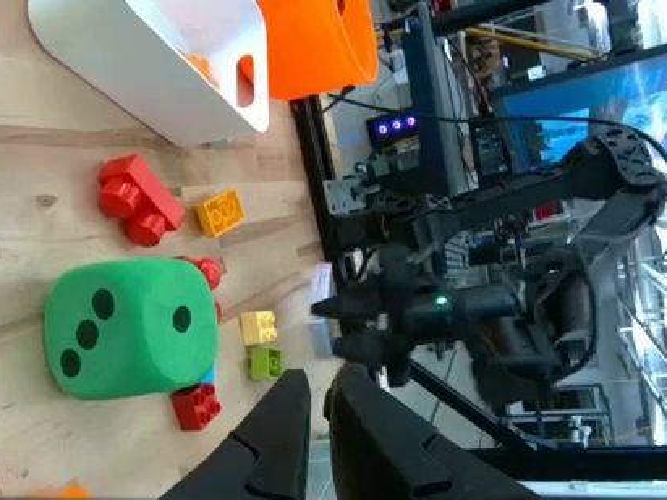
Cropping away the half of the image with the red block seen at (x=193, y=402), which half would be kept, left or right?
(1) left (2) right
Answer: 2
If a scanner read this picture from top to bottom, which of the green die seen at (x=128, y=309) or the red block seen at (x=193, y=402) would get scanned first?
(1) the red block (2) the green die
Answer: 2
